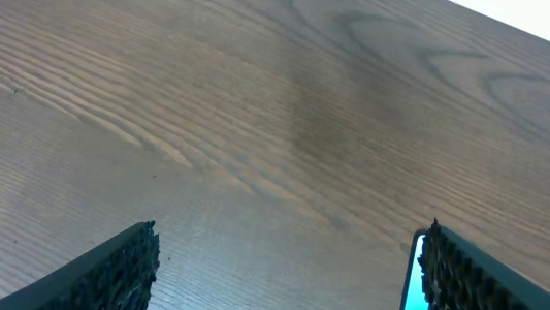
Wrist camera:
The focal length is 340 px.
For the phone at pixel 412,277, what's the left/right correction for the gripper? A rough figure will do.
Right 0.13 metres.
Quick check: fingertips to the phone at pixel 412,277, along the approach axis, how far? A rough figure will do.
0.18 metres.
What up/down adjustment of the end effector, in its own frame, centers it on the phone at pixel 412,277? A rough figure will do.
Down 0.23 metres.
